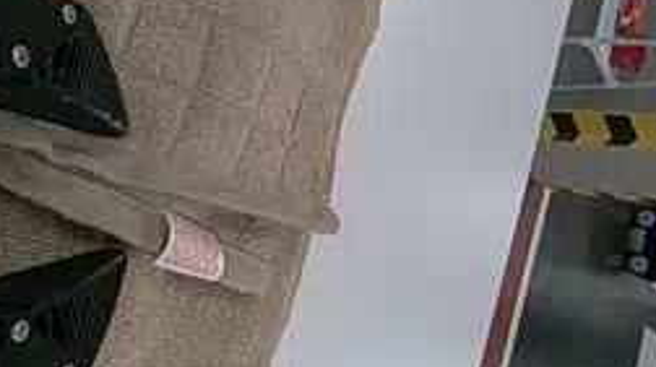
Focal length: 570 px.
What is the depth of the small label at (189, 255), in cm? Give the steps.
Physical span ≈ 1.9 cm
Edge pixels: (185, 275), (197, 227)
Span in pixels = √((197 - 185)² + (275 - 227)²) = 49 px
Distance from the camera = focal length · physical span / span in pixels = 570 · 1.9 / 49 = 22.1 cm
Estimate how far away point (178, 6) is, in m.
0.211
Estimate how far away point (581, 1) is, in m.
2.170
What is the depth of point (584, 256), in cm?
384.6
